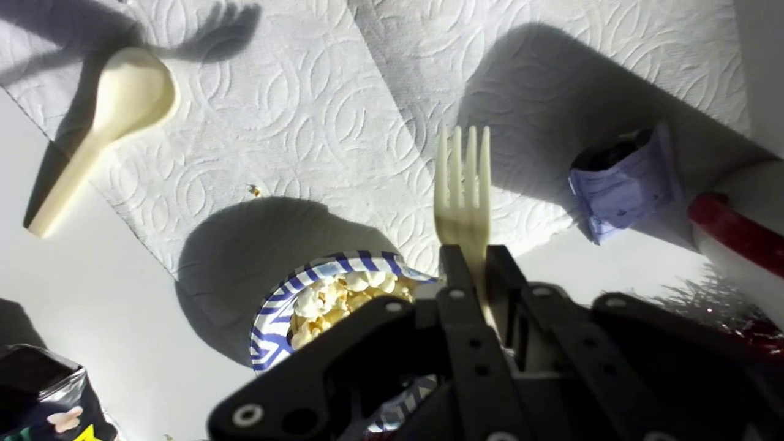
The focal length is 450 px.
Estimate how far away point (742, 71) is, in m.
0.252
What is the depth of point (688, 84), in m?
0.253
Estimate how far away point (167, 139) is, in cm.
25.3
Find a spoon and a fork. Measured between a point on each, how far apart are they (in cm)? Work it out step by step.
Spoon: pixel (137, 89), depth ≈ 23.8 cm
Fork: pixel (461, 204), depth ≈ 18.8 cm
Offset in the image plane ≈ 17.6 cm
Depth offset = 23.8 − 18.8 = 5.0 cm
Total distance = √(offset in the image plane² + depth offset²) = √(17.6² + 5.0²) = 18.3 cm
